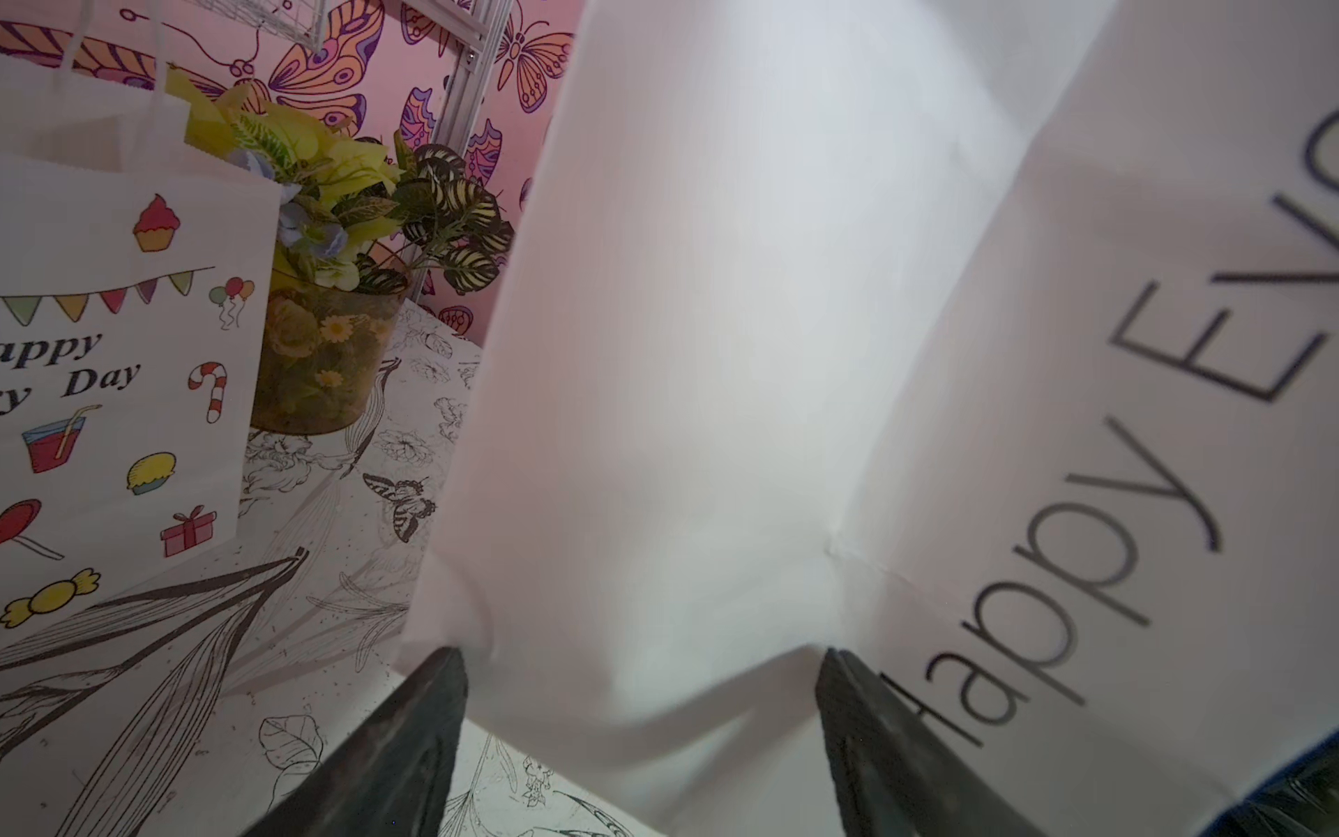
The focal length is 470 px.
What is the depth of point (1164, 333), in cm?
6.7
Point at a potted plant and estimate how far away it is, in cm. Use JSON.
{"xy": [341, 280], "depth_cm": 43.9}
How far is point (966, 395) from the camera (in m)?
0.076
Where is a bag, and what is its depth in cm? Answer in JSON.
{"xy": [137, 228], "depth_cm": 21.5}
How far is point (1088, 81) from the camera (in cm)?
6.6
